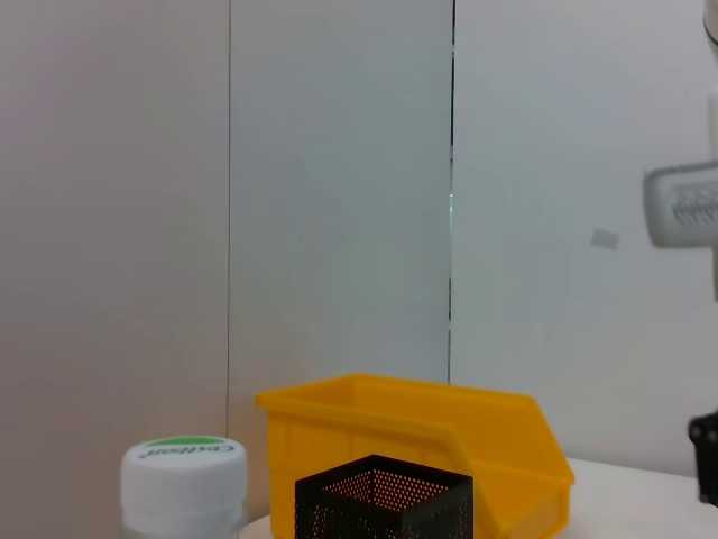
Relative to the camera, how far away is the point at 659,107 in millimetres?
782

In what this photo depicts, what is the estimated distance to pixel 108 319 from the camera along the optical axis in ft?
1.642

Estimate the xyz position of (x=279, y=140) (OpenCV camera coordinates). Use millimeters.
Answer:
(-67, -124, 643)

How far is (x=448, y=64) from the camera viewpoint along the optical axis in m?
0.902

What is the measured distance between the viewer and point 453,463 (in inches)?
17.96

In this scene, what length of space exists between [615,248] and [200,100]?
1.668ft

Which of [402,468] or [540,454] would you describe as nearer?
[402,468]

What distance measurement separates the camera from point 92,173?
0.488 m

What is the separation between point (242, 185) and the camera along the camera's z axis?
0.605 metres

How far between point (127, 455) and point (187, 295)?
389mm

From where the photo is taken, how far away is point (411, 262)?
83.3 centimetres

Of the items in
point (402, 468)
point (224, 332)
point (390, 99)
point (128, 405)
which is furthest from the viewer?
point (390, 99)

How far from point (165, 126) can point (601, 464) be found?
0.604 meters

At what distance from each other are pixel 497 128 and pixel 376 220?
232 mm

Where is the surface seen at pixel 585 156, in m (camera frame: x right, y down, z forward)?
(0.281, -0.139, 0.825)

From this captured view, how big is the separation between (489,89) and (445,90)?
0.056 metres

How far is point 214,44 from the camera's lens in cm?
57.8

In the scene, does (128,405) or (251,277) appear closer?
(128,405)

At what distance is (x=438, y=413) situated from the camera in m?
0.601

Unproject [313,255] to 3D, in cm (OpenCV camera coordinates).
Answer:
(-3.8, -1.7, 68.3)

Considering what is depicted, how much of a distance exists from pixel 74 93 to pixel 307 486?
31.2 cm

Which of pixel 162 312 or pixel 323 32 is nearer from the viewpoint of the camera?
pixel 162 312

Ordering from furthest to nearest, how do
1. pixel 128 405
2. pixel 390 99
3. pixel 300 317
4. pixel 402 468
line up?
pixel 390 99, pixel 300 317, pixel 128 405, pixel 402 468
